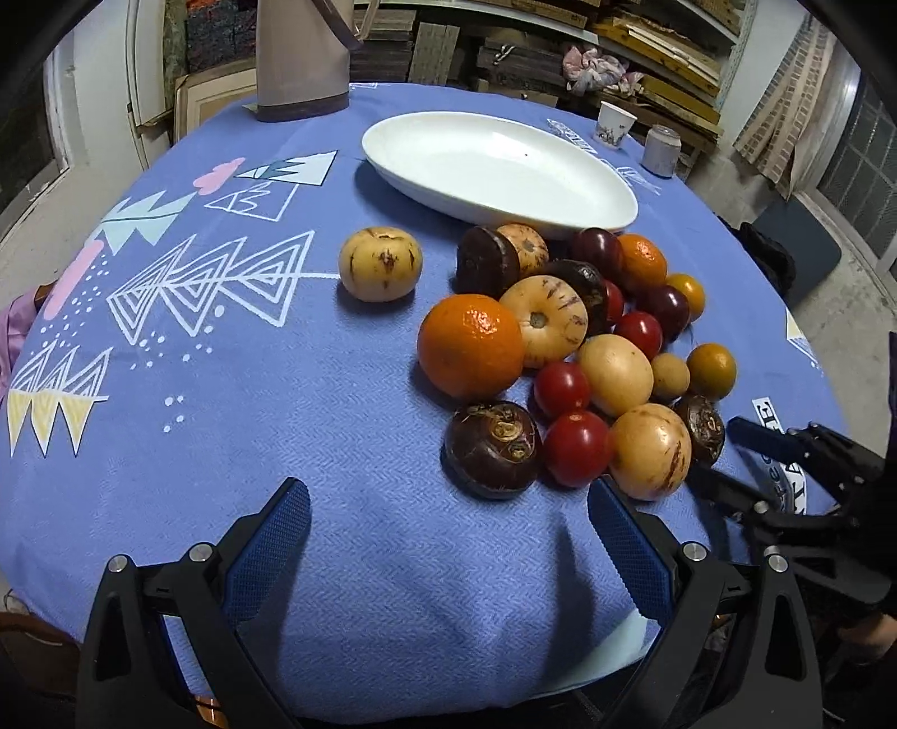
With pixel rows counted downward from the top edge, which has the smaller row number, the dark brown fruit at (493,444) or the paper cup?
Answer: the paper cup
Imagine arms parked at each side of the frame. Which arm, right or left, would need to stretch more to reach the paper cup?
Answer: left
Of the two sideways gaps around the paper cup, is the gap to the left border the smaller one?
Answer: no
